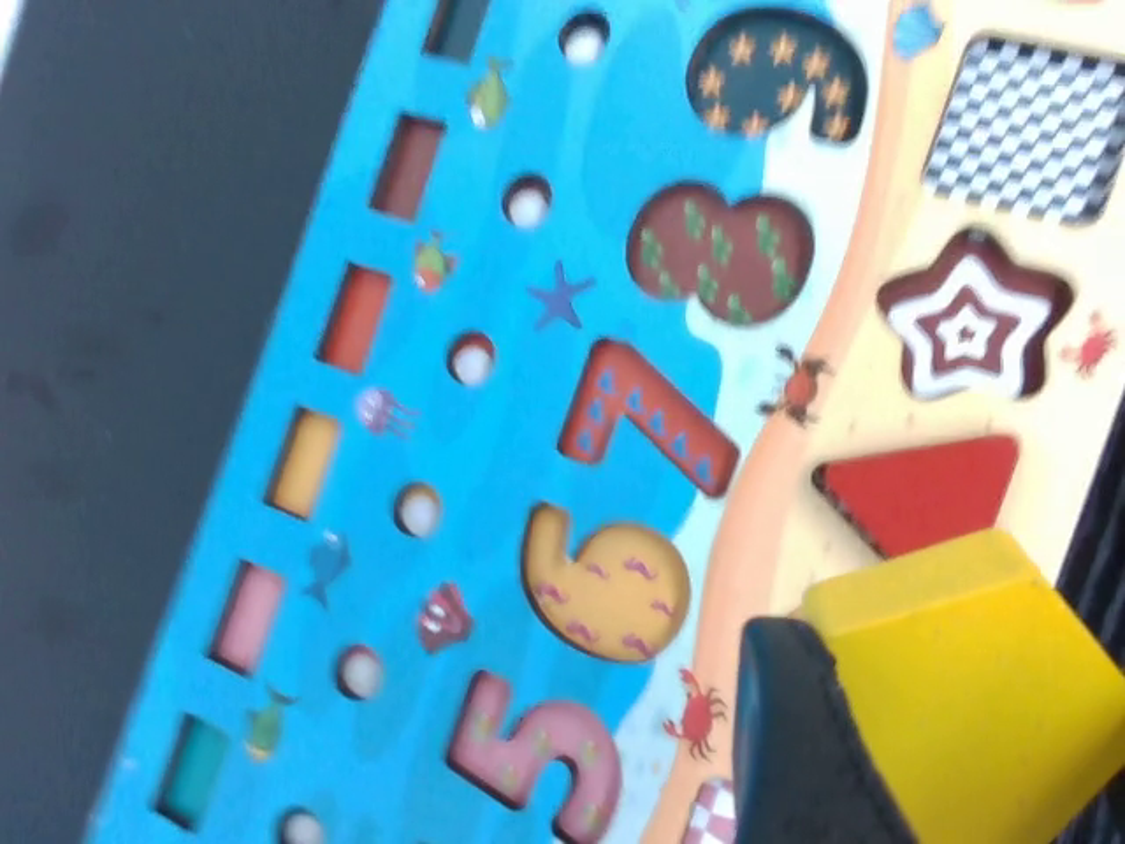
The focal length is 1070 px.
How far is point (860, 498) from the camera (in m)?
0.20
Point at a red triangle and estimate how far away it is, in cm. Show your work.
Location: (914, 494)
Edge pixels: (838, 513), (1007, 483)
Size in pixels = √((1007 - 838)² + (513 - 483)²) = 172 px
Actual size ≈ 3.0 cm
Distance from the camera = focal length × actual size / size in pixels = 1070 × 3.0 / 172 = 18.7 cm
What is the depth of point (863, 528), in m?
0.20
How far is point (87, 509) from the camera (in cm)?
27.2
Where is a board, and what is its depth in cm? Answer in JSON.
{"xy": [354, 442], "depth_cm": 24.5}
